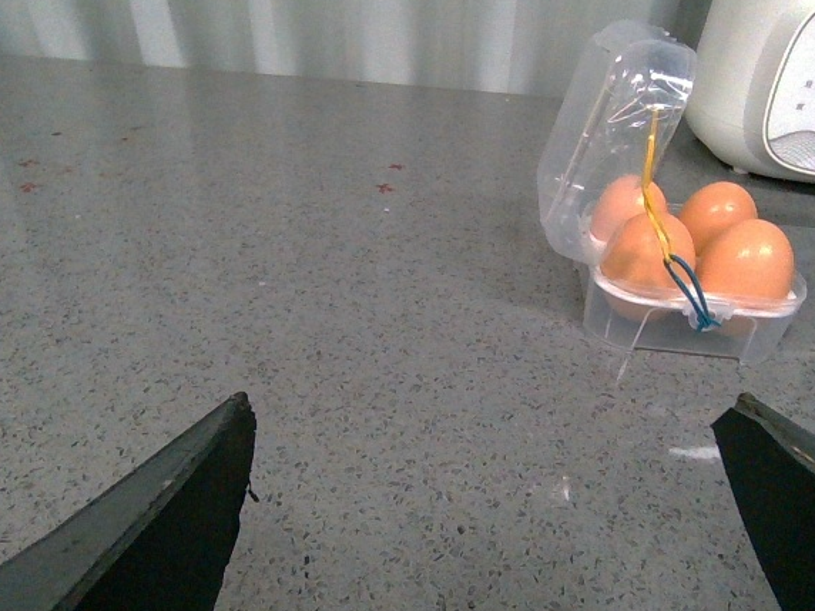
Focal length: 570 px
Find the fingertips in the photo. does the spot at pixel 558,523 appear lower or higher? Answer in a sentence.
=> The spot at pixel 558,523 is lower in the photo.
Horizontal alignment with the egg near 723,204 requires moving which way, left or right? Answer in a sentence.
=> Compared with the jaws, the egg near 723,204 is off to the right.
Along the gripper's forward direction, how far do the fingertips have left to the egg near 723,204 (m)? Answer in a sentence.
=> Depth-wise, along the approach, the egg near 723,204 lies in front of the fingers by 0.201 m.
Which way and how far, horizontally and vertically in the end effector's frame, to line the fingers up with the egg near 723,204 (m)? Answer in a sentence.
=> To center the egg near 723,204 on the tool axis, the gripper moves 0.142 m to the right and 0.037 m down.
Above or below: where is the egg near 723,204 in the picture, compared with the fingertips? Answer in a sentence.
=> The egg near 723,204 appears above the fingertips in the picture.
